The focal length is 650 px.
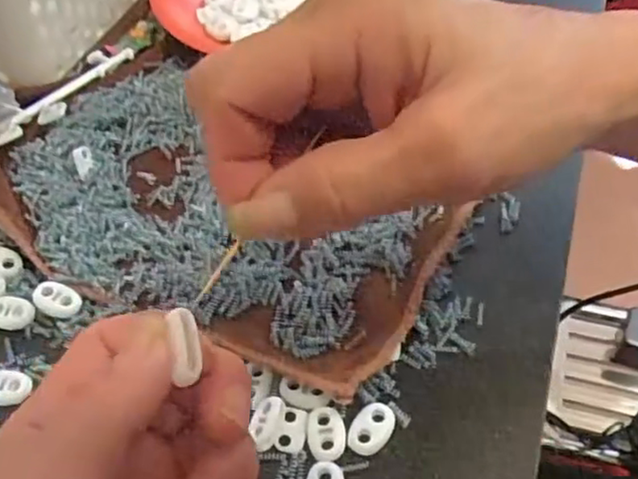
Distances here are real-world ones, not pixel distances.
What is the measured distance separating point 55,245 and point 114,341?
0.148 m

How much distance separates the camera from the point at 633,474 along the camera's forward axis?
2.196ft

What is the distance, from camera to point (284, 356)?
0.281 m

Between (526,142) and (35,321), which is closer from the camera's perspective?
(526,142)

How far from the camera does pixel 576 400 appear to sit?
72.1 cm

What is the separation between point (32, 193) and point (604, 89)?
11.55 inches

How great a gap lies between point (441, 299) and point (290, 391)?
0.080m

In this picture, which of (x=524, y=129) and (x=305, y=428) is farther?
(x=305, y=428)

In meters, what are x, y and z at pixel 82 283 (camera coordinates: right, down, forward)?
(-0.114, 0.021, 0.314)

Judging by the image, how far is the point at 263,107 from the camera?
169 mm

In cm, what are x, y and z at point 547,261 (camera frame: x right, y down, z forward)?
(10.3, 1.0, 29.1)

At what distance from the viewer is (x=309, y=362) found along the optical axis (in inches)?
10.99

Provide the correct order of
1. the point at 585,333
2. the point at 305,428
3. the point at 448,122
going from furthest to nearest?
the point at 585,333 > the point at 305,428 > the point at 448,122

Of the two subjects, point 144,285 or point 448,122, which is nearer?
point 448,122

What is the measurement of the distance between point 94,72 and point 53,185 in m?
0.096

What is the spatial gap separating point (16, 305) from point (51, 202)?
63 mm

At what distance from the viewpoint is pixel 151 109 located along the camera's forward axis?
1.293 ft

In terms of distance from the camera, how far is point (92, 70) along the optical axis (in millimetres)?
417

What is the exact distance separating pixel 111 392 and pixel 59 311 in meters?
0.146

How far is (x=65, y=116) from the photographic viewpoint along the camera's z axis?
1.271 feet

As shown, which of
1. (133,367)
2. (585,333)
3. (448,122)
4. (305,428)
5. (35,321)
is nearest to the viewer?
(448,122)

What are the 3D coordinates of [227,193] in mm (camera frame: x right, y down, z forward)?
(-25, -13, 179)

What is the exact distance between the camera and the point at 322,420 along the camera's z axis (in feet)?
0.876
